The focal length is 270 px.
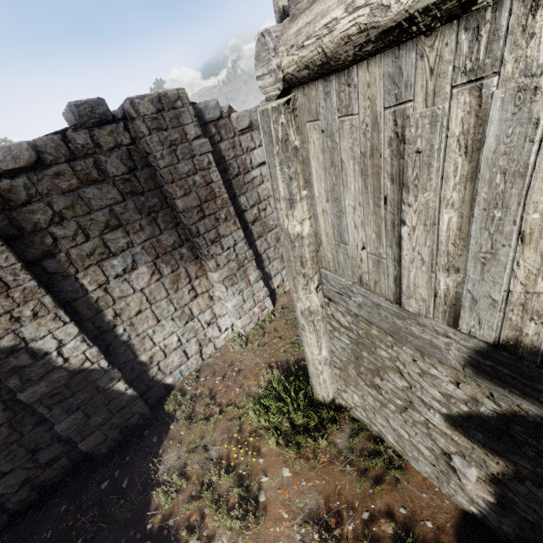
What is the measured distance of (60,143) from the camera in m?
4.92

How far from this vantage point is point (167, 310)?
22.1 feet

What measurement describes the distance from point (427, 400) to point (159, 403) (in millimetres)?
6239

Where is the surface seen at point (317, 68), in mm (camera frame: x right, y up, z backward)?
(382, 1678, -2242)

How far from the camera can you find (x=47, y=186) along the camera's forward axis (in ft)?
16.0

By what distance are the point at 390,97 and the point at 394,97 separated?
0.03m

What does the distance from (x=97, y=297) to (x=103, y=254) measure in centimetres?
90

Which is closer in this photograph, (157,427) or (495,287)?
(495,287)

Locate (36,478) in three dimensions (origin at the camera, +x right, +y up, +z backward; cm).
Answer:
(-474, -419, -548)

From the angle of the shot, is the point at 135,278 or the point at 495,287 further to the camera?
the point at 135,278

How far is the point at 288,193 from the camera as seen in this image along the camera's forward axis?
313 centimetres

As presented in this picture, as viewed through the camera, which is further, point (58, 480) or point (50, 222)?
point (58, 480)

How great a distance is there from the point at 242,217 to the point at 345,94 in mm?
5793

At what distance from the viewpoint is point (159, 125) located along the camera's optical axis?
5.61m

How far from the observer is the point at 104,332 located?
19.3ft

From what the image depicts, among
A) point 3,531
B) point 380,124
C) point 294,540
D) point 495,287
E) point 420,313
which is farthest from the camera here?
point 3,531

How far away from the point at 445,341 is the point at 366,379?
6.02ft

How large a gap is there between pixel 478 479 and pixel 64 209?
7.25m

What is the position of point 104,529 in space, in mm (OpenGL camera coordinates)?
(-2850, -4416, -4641)

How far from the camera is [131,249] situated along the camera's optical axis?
598 cm

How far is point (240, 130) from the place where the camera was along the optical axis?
287 inches

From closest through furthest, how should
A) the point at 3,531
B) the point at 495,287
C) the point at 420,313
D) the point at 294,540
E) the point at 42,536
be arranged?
the point at 495,287
the point at 420,313
the point at 294,540
the point at 42,536
the point at 3,531

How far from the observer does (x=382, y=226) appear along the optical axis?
2453 mm
